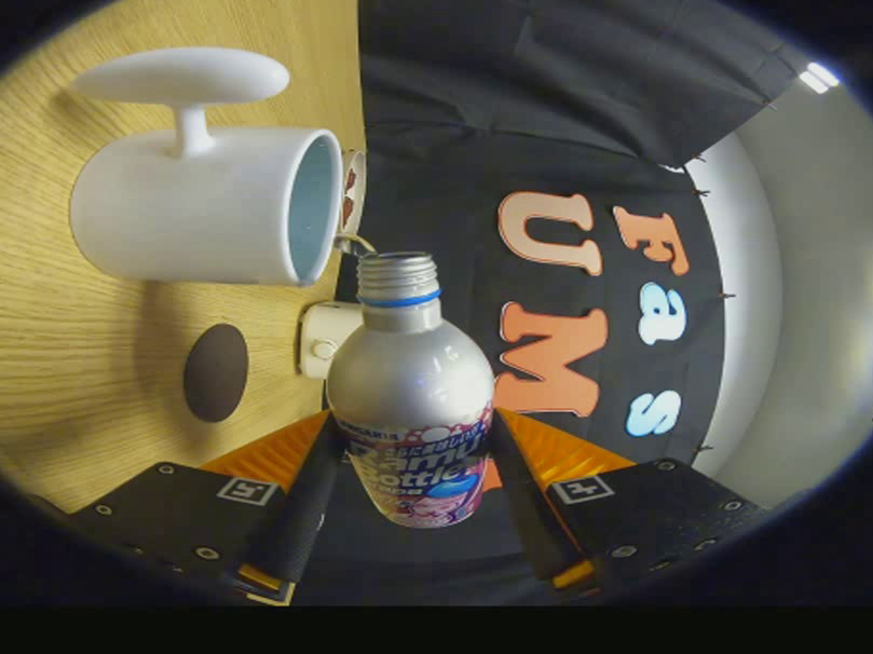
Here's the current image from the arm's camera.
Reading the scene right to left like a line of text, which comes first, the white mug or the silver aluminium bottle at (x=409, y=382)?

the silver aluminium bottle

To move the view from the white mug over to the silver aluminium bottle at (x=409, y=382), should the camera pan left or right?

right

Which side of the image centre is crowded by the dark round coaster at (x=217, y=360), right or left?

left

